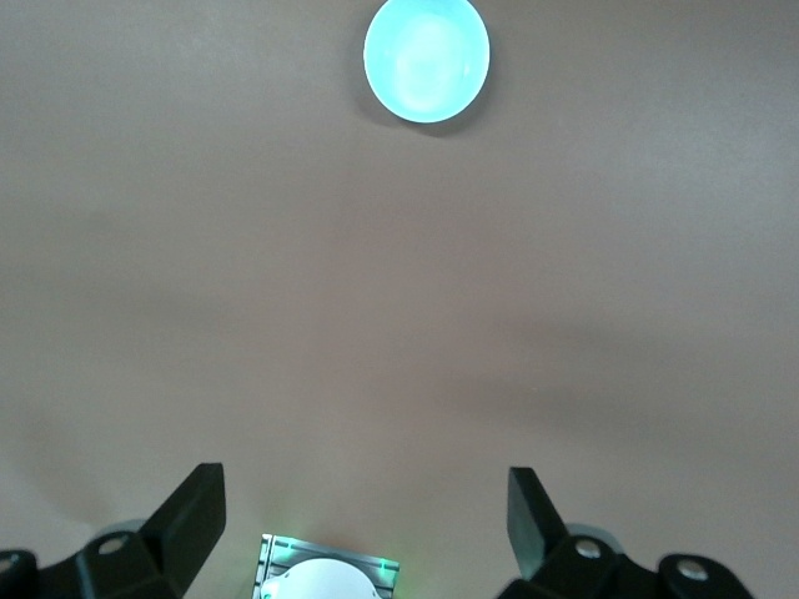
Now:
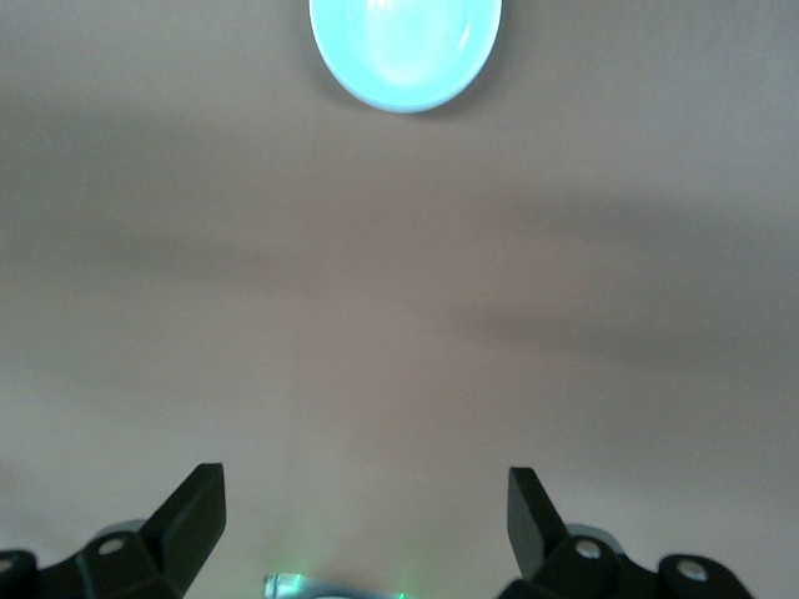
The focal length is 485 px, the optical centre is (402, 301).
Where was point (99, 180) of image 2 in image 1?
[180, 163]
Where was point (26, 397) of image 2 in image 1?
[75, 349]
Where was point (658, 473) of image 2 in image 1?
[608, 434]
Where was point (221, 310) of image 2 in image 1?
[261, 274]
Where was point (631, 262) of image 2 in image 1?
[581, 248]
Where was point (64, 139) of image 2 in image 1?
[159, 130]
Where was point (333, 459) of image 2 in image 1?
[338, 416]
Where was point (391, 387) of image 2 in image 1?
[393, 348]
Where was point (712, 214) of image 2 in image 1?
[638, 213]
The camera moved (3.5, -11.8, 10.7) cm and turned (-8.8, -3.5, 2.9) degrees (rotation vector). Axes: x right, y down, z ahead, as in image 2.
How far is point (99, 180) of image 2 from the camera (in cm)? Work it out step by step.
Match in image 1: (180, 163)
Lens distortion: small
Without the rotation = (180, 163) rotated by (8.8, 3.5, -2.9) degrees = (195, 94)
Shift in x = 195 - 99 = 96 px
Pixels from centre = 195 - 402 = -207 px
Depth = (focal length × move right - pixels from centre × move ahead) / shift = (485 × 3.5 - (-207) × 10.7) / 96 = (1697.5 - (-2214.9)) / 96 = 3912.4 / 96 = 40.8 cm
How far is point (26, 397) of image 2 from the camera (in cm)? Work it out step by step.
Match in image 1: (75, 349)
Lens distortion: small
Without the rotation = (75, 349) rotated by (8.8, 3.5, -2.9) degrees = (119, 289)
Shift in y = 289 - 397 = -108 px
Pixels from centre = 289 - 301 = -12 px
Depth = (focal length × move down - pixels from centre × move ahead) / shift = (485 × (-11.8) - (-12) × 10.7) / (-108) = (-5723 - (-128.4)) / (-108) = -5594.6 / (-108) = 51.8 cm
